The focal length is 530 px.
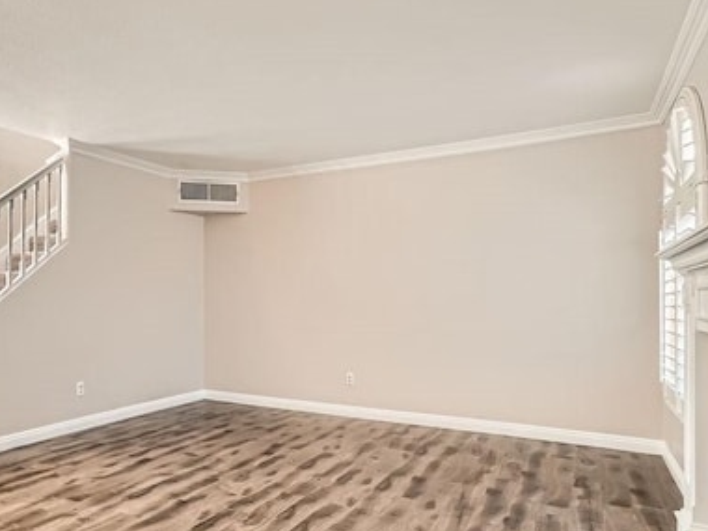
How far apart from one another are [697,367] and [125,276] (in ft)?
14.9

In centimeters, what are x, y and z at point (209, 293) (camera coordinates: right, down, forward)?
(-175, 34, 615)

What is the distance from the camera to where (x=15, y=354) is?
391 cm

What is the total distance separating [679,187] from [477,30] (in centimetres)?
162

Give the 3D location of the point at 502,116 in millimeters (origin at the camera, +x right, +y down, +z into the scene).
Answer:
(1106, -1151, 4509)

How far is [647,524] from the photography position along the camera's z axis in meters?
3.13

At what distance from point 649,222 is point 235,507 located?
382cm

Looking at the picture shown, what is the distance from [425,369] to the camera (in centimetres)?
525

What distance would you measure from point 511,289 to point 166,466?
330 cm

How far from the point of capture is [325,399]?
5.62 m

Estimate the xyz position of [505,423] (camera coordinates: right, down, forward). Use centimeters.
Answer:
(131, 143, 496)

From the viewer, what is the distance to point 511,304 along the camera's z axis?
5014mm

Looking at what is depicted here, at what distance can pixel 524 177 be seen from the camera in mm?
5029

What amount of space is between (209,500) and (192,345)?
3.16m

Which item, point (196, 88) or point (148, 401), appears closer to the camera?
point (196, 88)

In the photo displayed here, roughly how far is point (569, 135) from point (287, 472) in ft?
11.7

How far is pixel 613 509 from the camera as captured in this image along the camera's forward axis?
131 inches

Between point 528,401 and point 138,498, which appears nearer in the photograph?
point 138,498

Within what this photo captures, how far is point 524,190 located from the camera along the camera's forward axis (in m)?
5.03

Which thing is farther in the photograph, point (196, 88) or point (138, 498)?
point (196, 88)

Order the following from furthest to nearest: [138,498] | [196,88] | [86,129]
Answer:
[86,129] → [196,88] → [138,498]

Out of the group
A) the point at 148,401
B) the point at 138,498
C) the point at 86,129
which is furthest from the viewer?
the point at 148,401

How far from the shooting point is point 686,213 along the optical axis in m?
3.42
